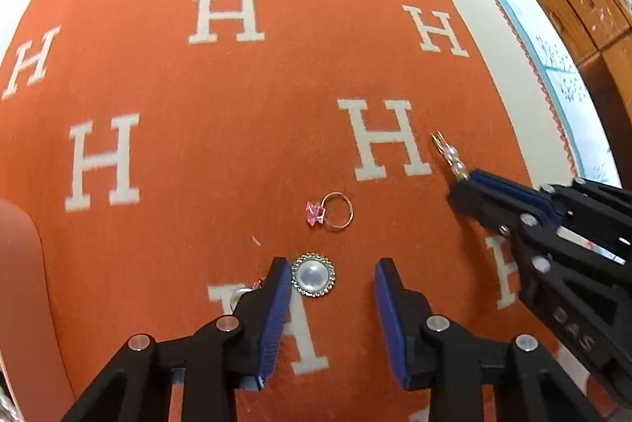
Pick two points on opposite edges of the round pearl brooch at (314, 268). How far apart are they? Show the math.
Actual span ≈ 2.0 cm
Edge pixels: (314, 252), (314, 297)
Span in pixels = 297 − 252 = 45 px
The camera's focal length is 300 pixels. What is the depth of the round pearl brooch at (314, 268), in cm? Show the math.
Distance = focal length × actual span ÷ span in pixels = 300 × 2.0 ÷ 45 = 13.3 cm
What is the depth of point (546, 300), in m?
0.084
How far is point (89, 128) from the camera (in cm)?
11.7
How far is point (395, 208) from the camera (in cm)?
14.9
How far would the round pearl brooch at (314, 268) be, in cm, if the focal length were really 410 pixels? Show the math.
Distance = focal length × actual span ÷ span in pixels = 410 × 2.0 ÷ 45 = 18.2 cm
